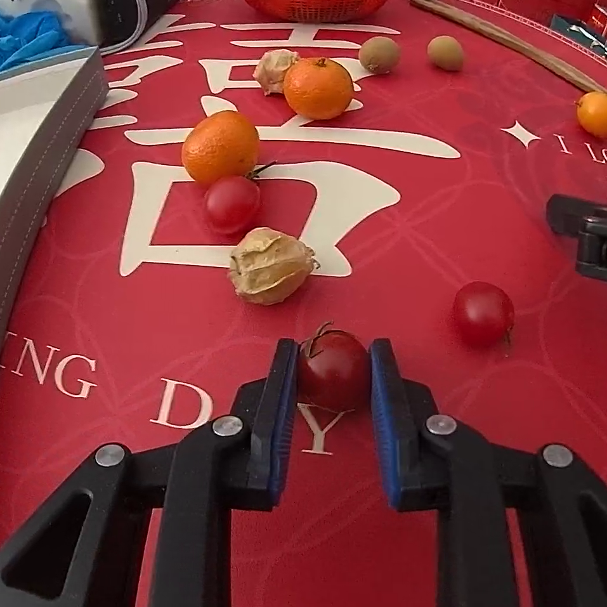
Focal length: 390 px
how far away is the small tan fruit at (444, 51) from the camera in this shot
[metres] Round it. I'd say 0.23 m.
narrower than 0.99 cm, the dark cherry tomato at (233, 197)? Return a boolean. false
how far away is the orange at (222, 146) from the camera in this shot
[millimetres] 148 mm from the camera.
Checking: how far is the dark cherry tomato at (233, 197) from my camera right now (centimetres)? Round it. Roughly 14 cm from the viewpoint.
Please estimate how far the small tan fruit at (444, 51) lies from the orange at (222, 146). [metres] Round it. approx 0.18 m
